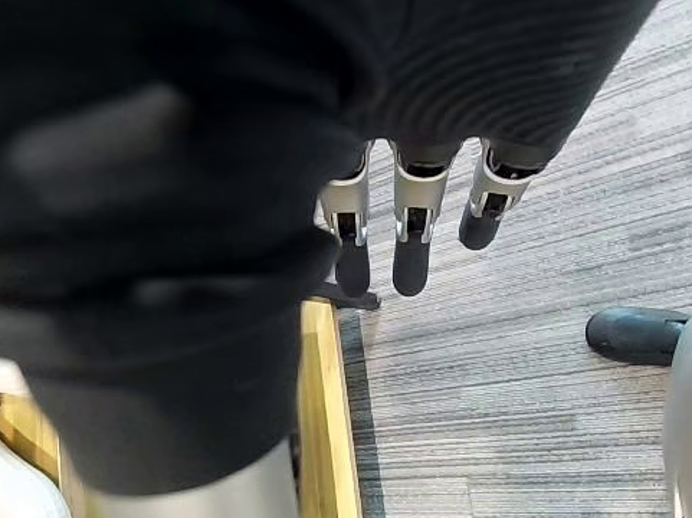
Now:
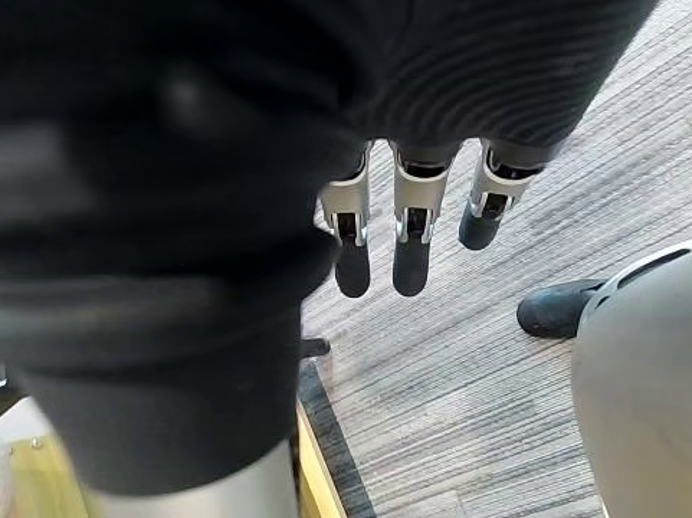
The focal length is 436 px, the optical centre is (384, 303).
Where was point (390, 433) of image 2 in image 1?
[417, 405]
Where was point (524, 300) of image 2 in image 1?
[598, 313]
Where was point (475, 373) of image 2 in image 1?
[522, 372]
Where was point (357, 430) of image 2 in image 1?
[384, 393]
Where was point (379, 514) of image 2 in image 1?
[383, 478]
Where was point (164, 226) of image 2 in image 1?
on the gripper
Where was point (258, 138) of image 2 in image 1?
on the gripper
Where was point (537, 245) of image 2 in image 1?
[630, 262]
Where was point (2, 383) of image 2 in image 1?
hidden
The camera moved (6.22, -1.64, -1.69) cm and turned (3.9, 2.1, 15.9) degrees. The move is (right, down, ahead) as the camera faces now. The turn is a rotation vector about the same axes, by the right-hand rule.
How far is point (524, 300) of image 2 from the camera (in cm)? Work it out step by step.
Same point in image 1: (598, 313)
Lens distortion: small
With the camera's turn undone = (598, 313) rotated by (-3.9, -2.1, -15.9) degrees = (577, 286)
Disparity in x = 577 − 524 = 53 px
Pixels from centre = 577 − 384 = 193 px
Depth = (focal length × move right − pixels from centre × move ahead) / disparity = (436 × 6.22 − 193 × (-1.69)) / 53 = (2711.92 − (-326.17)) / 53 = 3038.09 / 53 = 57.3 cm
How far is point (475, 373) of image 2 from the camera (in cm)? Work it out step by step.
Same point in image 1: (522, 372)
Lens distortion: small
With the camera's turn undone = (522, 372) rotated by (-3.9, -2.1, -15.9) degrees = (524, 363)
Disparity in x = 524 − 475 = 49 px
Pixels from centre = 524 − 384 = 140 px
Depth = (focal length × move right − pixels from centre × move ahead) / disparity = (436 × 6.22 − 140 × (-1.69)) / 49 = (2711.92 − (-236.6)) / 49 = 2948.52 / 49 = 60.2 cm
